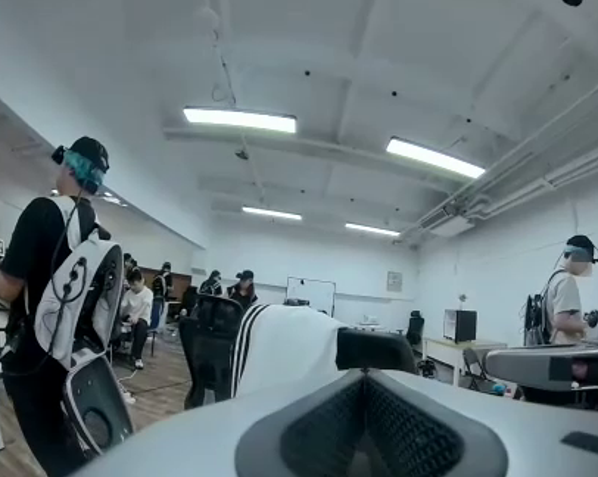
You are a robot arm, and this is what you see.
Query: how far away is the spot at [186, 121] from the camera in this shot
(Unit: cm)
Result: Looks like 363 cm.
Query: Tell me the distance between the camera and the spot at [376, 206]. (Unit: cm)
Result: Around 508 cm.
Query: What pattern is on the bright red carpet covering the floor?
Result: There's no red carpet; the floor looks like wood.
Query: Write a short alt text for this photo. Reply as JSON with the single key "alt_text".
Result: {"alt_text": "Wide-angle view of a white-walled room with ceiling lights, where several people in dark caps, some wearing backpacks, stand or sit among chairs and tables."}
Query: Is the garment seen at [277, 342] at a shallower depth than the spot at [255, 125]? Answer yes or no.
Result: Yes.
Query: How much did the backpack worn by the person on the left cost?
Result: The photo can't tell us what that backpack cost.
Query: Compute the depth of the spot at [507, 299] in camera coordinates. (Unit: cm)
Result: The camera is 245 cm from the spot at [507, 299].
